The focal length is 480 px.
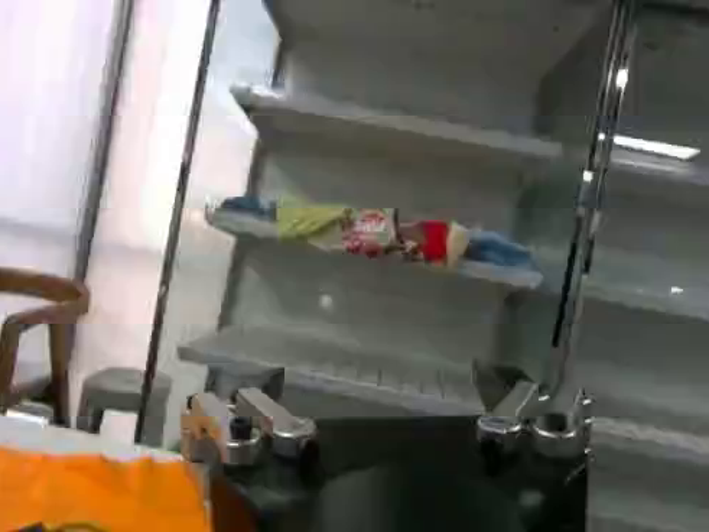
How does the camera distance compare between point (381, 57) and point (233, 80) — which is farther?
point (381, 57)

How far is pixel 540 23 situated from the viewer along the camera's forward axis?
146.4 cm

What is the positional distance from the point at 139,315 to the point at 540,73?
1701 millimetres

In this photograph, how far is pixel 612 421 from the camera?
1.216 m

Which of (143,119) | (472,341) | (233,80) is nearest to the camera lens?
(233,80)

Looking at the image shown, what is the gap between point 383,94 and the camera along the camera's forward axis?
159.1 centimetres

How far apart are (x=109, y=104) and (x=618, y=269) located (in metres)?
1.897

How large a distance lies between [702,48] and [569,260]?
61.9 cm

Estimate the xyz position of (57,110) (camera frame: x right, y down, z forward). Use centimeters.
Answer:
(-119.4, -62.2, 195.8)

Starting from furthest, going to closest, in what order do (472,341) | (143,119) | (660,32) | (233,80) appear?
(143,119) → (472,341) → (233,80) → (660,32)

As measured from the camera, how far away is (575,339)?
1063 millimetres

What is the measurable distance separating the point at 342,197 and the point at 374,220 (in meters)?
0.418

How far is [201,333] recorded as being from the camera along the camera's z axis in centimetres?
140.9

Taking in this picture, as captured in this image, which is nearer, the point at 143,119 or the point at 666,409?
the point at 666,409

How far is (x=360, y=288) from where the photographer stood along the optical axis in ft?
5.183

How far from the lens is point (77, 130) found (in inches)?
76.69

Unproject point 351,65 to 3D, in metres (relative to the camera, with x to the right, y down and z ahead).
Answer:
(-0.008, -0.662, 1.599)

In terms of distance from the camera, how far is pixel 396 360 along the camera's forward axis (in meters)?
1.514

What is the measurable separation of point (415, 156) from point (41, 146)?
1.543 metres

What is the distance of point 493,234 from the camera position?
47.98 inches

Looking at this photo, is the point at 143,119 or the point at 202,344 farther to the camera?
the point at 143,119

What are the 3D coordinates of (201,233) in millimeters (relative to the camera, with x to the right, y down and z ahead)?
(-411, -87, 1305)

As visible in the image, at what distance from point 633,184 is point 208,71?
108.4 cm
